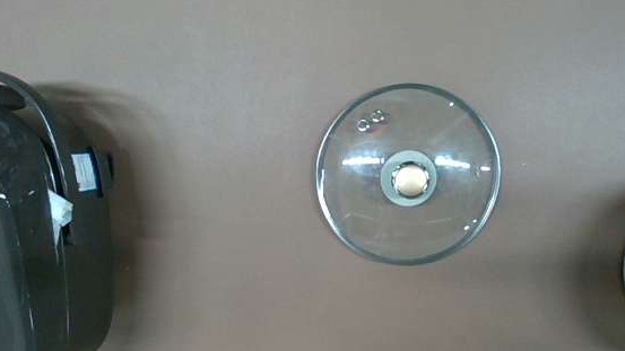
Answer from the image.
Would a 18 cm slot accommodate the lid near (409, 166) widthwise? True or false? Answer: False
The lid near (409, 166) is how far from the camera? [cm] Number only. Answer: 52.9
